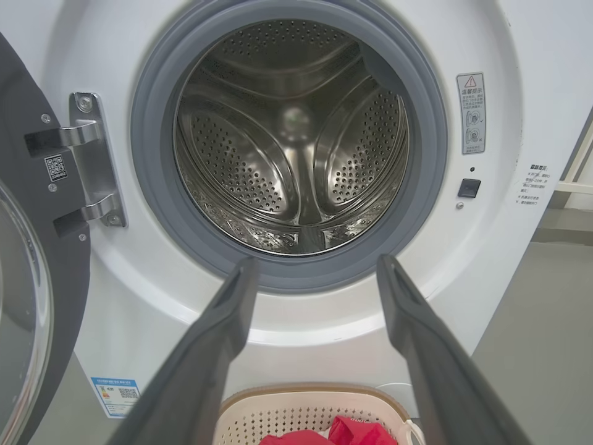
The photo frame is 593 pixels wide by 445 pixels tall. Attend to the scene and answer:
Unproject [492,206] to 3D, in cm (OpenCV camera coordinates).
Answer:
(23.8, -1.9, 34.7)

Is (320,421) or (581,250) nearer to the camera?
(320,421)

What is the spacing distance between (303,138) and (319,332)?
0.433 m

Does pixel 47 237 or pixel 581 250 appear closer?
pixel 47 237

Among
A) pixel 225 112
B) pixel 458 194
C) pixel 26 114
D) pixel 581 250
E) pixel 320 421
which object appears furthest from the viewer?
pixel 581 250

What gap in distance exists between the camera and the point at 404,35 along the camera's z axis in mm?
281

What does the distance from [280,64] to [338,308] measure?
0.469 metres

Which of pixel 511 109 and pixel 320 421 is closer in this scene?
pixel 511 109

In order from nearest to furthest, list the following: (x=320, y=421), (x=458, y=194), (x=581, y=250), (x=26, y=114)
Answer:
(x=26, y=114), (x=458, y=194), (x=320, y=421), (x=581, y=250)

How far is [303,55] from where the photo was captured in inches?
22.77

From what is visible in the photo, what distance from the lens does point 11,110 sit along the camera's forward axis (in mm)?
235

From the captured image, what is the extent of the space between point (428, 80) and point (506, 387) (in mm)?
691

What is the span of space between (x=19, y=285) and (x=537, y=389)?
0.923 metres

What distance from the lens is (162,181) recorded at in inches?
13.63

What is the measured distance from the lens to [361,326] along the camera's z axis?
1.407 feet

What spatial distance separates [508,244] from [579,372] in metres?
0.640

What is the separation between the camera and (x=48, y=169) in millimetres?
270

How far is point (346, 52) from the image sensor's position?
0.571 m

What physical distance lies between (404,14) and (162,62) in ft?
0.751

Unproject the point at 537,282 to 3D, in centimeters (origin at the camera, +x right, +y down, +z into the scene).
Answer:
(87.5, 21.5, 99.7)

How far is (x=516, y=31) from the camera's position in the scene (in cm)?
25.9

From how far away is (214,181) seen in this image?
0.729 m

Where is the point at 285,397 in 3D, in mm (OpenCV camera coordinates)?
(-16, 278, 462)
